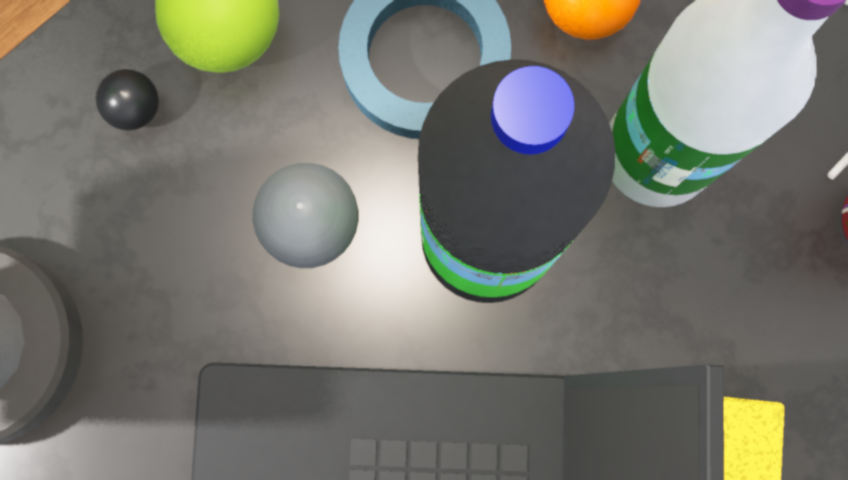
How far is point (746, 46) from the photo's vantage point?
477mm

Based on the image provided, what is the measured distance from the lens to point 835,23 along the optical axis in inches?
28.63

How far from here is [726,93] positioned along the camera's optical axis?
1.648 ft

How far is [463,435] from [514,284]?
0.126 metres

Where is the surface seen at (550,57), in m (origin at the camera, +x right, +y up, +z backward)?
(0.086, 0.123, -0.724)

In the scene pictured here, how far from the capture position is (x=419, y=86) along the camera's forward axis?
0.721 m

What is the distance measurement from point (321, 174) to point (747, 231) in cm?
28.3

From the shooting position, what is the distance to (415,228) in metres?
0.706

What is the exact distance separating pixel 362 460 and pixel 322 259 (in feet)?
0.423

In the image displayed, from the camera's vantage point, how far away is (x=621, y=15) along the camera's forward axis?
2.239ft

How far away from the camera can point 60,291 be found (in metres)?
0.677

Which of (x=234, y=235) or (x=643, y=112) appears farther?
(x=234, y=235)

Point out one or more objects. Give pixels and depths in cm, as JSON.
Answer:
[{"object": "ball", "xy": [305, 215], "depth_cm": 64.1}]

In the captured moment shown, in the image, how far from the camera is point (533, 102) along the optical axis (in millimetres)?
398

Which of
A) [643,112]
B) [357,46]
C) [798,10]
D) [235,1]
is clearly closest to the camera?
[798,10]

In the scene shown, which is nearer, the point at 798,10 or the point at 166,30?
the point at 798,10

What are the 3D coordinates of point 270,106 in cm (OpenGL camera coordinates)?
(-10.3, 9.0, -72.0)

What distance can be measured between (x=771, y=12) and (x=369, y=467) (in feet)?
1.227
